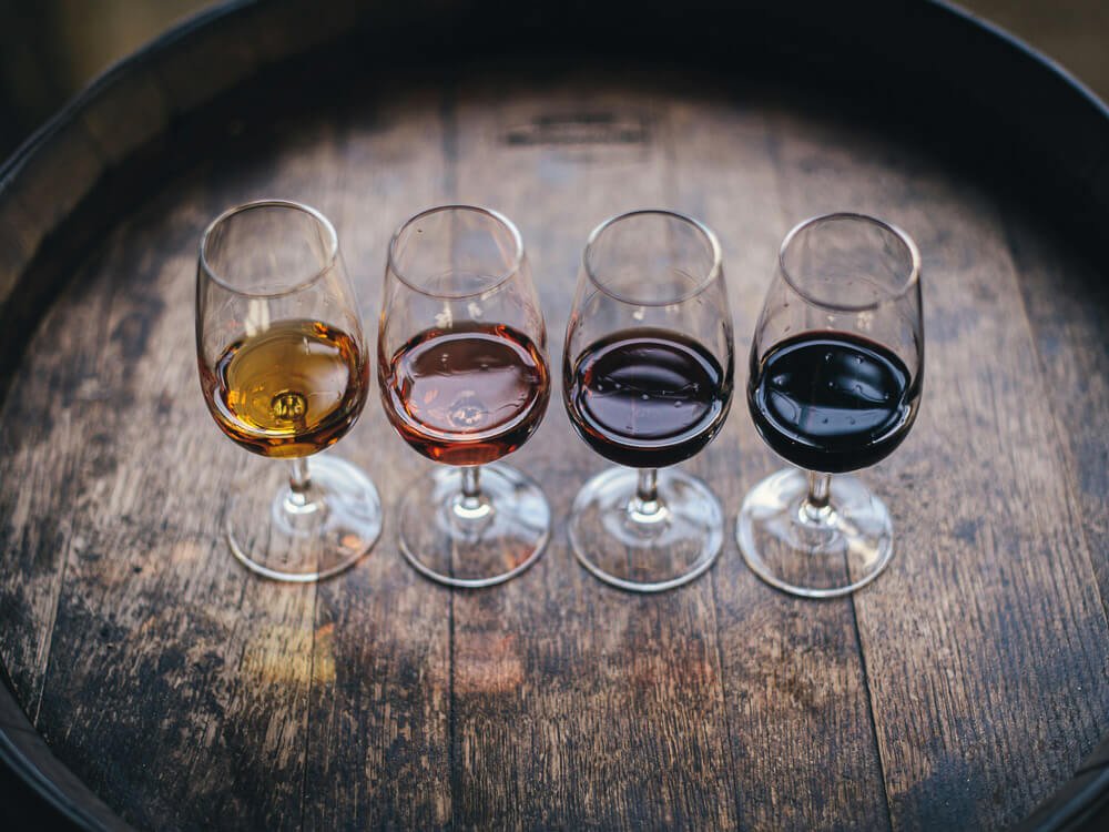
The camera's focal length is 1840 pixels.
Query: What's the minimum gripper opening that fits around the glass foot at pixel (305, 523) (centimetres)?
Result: 6.3 cm
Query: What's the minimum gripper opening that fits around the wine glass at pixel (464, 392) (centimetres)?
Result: 6.2 cm
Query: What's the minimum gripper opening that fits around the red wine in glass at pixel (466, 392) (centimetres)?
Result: 6.2 cm
